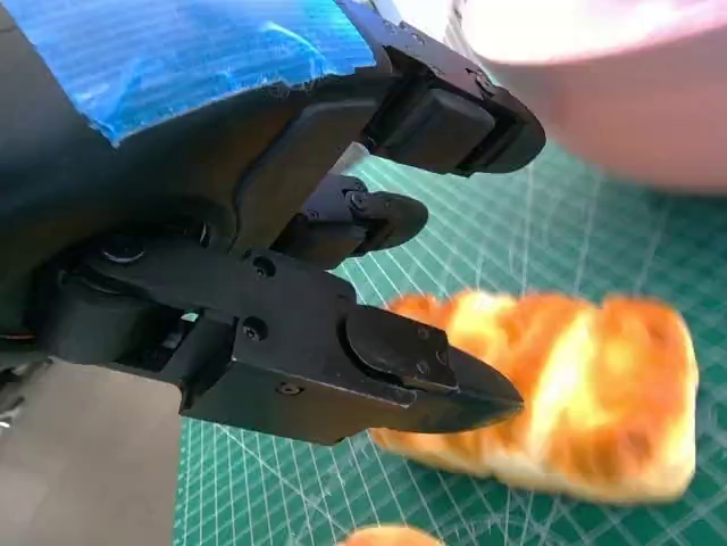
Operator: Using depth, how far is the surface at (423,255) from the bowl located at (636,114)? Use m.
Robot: 0.148m
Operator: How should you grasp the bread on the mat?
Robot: Close your fingers gently around its sides so that you don't squash it.
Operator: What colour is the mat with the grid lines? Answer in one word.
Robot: Green
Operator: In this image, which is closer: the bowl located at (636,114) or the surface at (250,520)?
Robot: the bowl located at (636,114)
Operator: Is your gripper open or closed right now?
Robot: Your gripper is open, with its fingers spread apart.
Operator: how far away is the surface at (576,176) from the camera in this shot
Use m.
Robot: 0.229m
